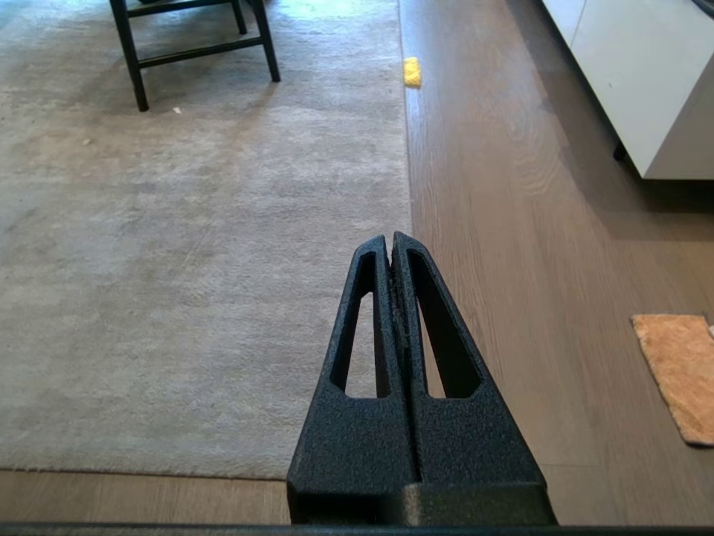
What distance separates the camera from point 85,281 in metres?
0.960

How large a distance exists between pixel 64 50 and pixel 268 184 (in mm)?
1062

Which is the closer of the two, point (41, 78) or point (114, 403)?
point (114, 403)

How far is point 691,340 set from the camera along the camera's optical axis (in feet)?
2.857

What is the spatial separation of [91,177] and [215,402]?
28.45 inches

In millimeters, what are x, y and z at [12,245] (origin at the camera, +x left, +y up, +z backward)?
(752, 49, -1023)

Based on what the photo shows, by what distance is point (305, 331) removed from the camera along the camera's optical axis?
0.885 metres

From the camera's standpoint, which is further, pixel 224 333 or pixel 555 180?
pixel 555 180

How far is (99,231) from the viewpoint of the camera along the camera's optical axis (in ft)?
3.450

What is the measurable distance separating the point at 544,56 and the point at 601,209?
0.744 meters

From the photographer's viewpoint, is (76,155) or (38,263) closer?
(38,263)

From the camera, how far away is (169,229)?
3.466 feet

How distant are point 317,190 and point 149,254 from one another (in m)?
0.402

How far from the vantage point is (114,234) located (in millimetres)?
1045

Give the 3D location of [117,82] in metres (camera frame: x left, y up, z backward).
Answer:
(0.743, 0.573, -1.471)

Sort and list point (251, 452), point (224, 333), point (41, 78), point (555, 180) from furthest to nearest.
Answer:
point (41, 78), point (555, 180), point (224, 333), point (251, 452)

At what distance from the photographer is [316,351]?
0.859 meters

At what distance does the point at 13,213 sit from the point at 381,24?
4.340ft

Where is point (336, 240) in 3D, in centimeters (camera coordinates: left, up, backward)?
(4.5, 5.8, -103.7)

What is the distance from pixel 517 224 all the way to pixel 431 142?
34.2cm

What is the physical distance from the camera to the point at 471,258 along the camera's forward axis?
100.6 centimetres

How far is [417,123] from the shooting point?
1327 mm

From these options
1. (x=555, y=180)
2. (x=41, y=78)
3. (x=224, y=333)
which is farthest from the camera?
(x=41, y=78)
